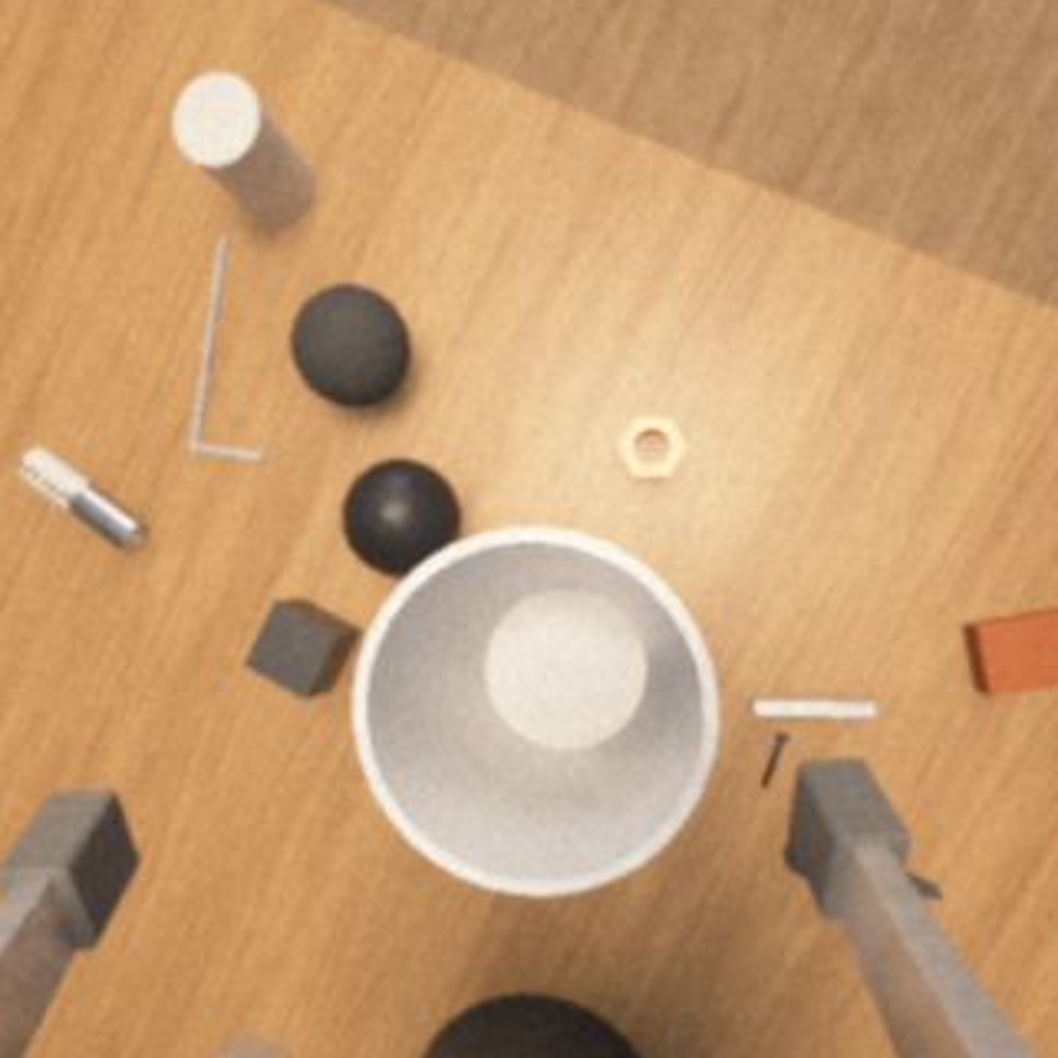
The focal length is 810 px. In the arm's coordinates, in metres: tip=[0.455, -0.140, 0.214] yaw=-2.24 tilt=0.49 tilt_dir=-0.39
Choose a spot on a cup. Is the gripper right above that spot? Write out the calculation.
Cup: pixel (535, 710)
Where the gripper would land: (565, 674)
Gap right in the image ≈ -0.011 m
Gap up in the image ≈ -0.012 m
Image right, in the arm's axes = (cos(yaw), sin(yaw)) = (cos(-2.24), sin(-2.24)) = (-0.620, -0.784)
Image up, in the arm's axes = (-sin(yaw), cos(yaw)) = (0.784, -0.620)
Move = gap right × image right + gap up × image up = -0.011 × (-0.620, -0.784) + (-0.012) × (0.784, -0.620) = (-0.003, 0.016) m
New position = tip + move = (0.455, -0.140) + (-0.003, 0.016) = (0.452, -0.124) m
Distance to move = √((-0.003)² + 0.016²) = 0.016 m
Lined up (within 0.02 m)? 0.016 < 0.02, so yes
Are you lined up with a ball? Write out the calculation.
Ball: pixel (400, 515)
Where the gripper would land: (565, 674)
Gap right in the image ≈ -0.046 m
Gap up in the image ≈ 0.054 m
Image right, in the arm's axes = (cos(yaw), sin(yaw)) = (cos(-2.24), sin(-2.24)) = (-0.620, -0.784)
Image up, in the arm's axes = (-sin(yaw), cos(yaw)) = (0.784, -0.620)
Move = gap right × image right + gap up × image up = -0.046 × (-0.620, -0.784) + 0.054 × (0.784, -0.620) = (0.071, 0.003) m
New position = tip + move = (0.455, -0.140) + (0.071, 0.003) = (0.526, -0.137) m
Distance to move = √(0.071² + 0.003²) = 0.071 m
Lined up (within 0.02 m)? 0.071 ≥ 0.02, so no
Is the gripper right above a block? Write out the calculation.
Block: pixel (301, 647)
Where the gripper would land: (565, 674)
Gap right in the image ≈ -0.086 m
Gap up in the image ≈ 0.014 m
Image right, in the arm's axes = (cos(yaw), sin(yaw)) = (cos(-2.24), sin(-2.24)) = (-0.620, -0.784)
Image up, in the arm's axes = (-sin(yaw), cos(yaw)) = (0.784, -0.620)
Move = gap right × image right + gap up × image up = -0.086 × (-0.620, -0.784) + 0.014 × (0.784, -0.620) = (0.064, 0.059) m
New position = tip + move = (0.455, -0.140) + (0.064, 0.059) = (0.519, -0.081) m
Distance to move = √(0.064² + 0.059²) = 0.087 m
Lined up (within 0.02 m)? 0.087 ≥ 0.02, so no
